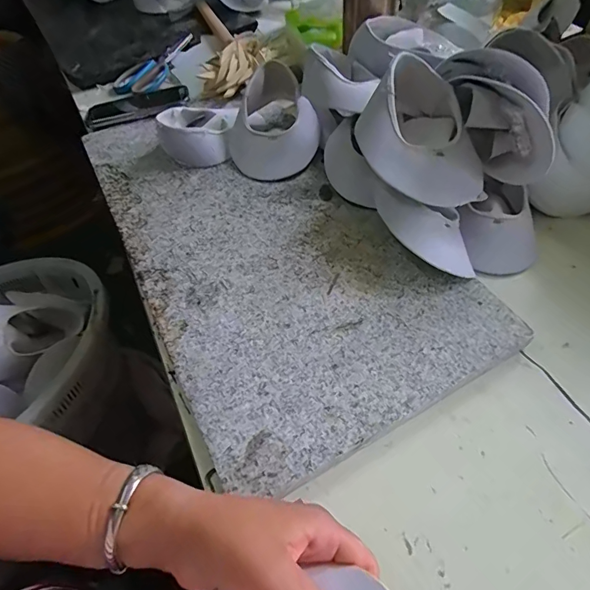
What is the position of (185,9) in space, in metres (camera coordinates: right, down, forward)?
(-0.232, -0.602, 0.834)

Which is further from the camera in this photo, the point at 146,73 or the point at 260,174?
the point at 146,73

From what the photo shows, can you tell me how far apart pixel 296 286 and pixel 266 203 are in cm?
13.7

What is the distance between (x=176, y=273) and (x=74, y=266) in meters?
0.380

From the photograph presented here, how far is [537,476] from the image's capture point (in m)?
0.323

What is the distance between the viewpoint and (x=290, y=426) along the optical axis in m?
0.331

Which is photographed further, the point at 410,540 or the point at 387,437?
the point at 387,437

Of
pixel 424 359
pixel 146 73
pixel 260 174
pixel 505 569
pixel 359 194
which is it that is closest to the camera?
pixel 505 569

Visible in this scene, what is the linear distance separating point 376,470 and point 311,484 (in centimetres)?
5.4

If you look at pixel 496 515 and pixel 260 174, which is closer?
pixel 496 515

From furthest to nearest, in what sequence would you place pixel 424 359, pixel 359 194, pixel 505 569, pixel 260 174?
pixel 260 174 > pixel 359 194 > pixel 424 359 > pixel 505 569

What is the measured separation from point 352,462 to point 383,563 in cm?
7.1

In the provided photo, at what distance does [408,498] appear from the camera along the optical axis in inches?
12.49

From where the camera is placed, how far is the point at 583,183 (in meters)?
0.441

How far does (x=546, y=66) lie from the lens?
0.495 m

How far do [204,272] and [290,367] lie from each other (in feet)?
0.491

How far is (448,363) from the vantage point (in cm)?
35.5

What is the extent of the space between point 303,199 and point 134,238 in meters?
0.208

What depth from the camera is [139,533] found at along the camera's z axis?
0.236 meters

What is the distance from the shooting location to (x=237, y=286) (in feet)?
1.389

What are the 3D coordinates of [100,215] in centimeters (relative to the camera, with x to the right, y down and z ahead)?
(-72.8, -29.9, 149.1)

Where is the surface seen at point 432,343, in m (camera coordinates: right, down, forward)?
(0.125, 0.044, 0.367)

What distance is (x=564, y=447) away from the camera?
0.333 m
